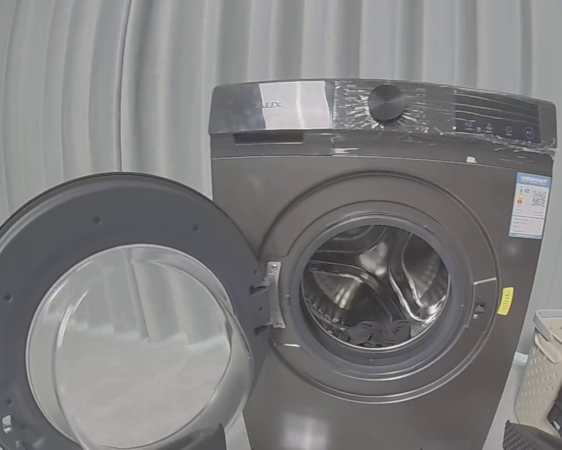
When you look at this photo, can you tell me which of the two, point (241, 130) or point (533, 48), is positioned farther away from the camera that took it?
Point (533, 48)

Given 74 centimeters, is point (125, 218) nearer the camera than that? Yes or no?
Yes

What distance separates point (206, 63) from the camera? Roughly is fine.
103 centimeters

Range to point (202, 167)? Roughly is fine.
112 centimeters

What's the distance between point (206, 63) and point (241, 130)? Roughly is fine.
70 centimeters

